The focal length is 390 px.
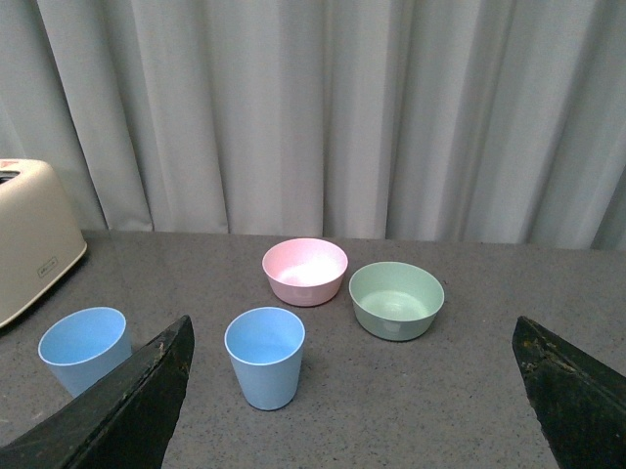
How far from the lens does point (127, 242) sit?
27.07 inches

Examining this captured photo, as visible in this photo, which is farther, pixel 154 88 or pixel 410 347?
pixel 154 88

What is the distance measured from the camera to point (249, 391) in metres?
0.377

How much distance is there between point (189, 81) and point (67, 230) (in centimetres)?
29.1

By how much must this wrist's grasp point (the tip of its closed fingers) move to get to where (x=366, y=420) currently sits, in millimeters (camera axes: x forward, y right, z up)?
(286, 44, -158)

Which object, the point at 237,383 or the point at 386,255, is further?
the point at 386,255

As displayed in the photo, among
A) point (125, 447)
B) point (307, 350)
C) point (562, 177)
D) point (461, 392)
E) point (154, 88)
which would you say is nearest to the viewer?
point (125, 447)

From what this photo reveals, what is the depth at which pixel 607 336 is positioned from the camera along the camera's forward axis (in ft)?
1.602

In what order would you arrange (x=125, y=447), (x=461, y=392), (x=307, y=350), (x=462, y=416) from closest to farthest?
1. (x=125, y=447)
2. (x=462, y=416)
3. (x=461, y=392)
4. (x=307, y=350)

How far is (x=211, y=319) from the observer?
51.6 cm

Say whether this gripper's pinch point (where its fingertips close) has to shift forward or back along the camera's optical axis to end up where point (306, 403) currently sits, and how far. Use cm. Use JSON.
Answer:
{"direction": "forward", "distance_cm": 30.3}

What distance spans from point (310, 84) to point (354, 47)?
0.080 metres

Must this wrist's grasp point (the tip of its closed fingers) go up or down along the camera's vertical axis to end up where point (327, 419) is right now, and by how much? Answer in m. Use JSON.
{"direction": "down", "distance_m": 0.158}

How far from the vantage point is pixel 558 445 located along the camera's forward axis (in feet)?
0.274

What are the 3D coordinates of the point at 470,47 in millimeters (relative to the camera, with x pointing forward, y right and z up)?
(538, 219, 268)

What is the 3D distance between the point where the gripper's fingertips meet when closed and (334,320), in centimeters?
42.0

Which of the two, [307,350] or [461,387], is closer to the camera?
[461,387]

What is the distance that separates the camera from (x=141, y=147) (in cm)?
64.6

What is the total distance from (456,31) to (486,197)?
0.290 metres

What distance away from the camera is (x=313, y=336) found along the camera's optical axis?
487mm

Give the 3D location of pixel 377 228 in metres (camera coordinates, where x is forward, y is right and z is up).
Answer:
(0.701, 0.114, 0.020)

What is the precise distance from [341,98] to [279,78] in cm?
10.5

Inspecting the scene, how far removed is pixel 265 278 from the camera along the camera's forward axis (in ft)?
1.944

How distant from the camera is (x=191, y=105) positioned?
0.578 metres

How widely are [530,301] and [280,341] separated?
36.8 centimetres

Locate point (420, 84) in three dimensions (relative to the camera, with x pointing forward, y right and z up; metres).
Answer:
(0.599, 0.164, 0.240)

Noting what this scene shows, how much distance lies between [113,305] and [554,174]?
72.9cm
